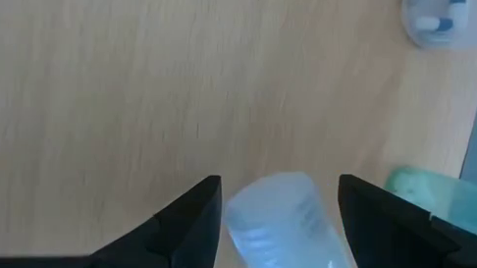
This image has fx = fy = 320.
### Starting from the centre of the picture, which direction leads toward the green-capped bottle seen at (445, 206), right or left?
right

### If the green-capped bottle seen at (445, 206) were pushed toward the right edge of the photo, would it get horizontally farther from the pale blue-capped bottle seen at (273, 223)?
yes

